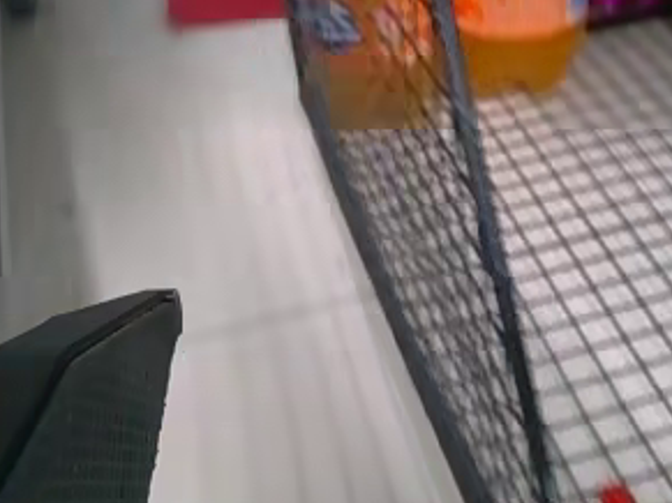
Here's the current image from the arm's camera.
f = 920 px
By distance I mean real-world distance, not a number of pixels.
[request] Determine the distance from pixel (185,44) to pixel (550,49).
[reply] I'd say 19.3 centimetres.
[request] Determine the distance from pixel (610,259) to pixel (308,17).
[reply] I'd say 15.6 centimetres.
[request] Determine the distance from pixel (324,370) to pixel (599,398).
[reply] I'd say 8.8 centimetres.
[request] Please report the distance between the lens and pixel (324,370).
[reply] Estimated at 30.1 centimetres.
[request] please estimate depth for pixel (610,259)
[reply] Pixel (610,259) sits about 32.1 centimetres away.
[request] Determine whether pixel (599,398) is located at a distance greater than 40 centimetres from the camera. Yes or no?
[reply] No
